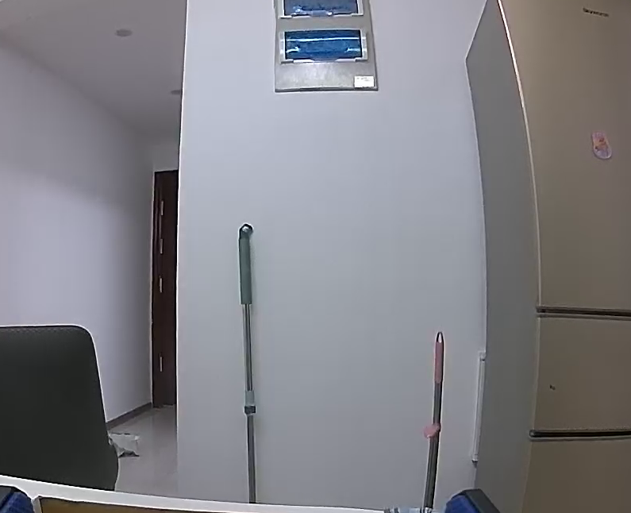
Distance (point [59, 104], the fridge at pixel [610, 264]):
3.1 m
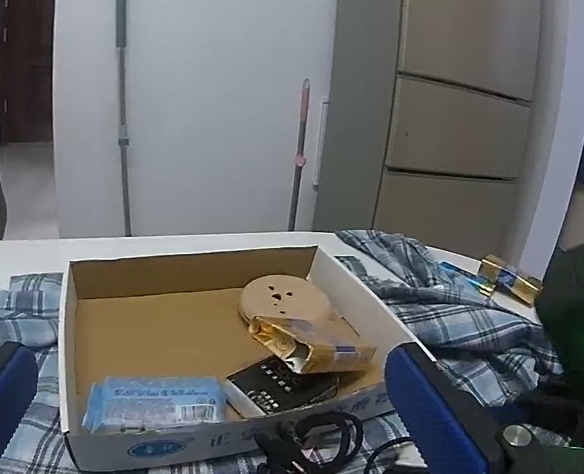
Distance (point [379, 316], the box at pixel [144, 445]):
0.2 m
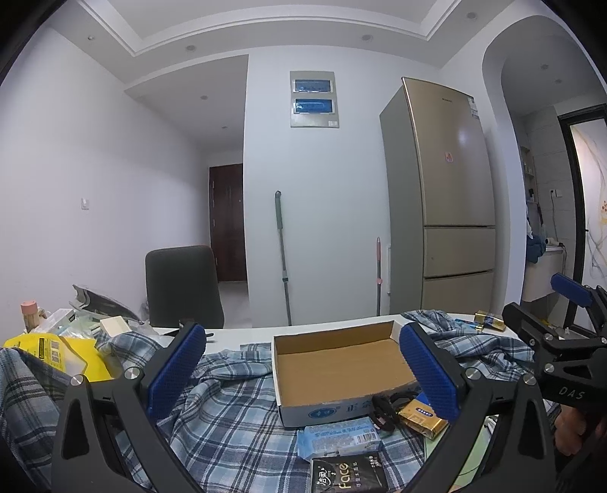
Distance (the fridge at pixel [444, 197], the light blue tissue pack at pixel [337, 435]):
1.1 m
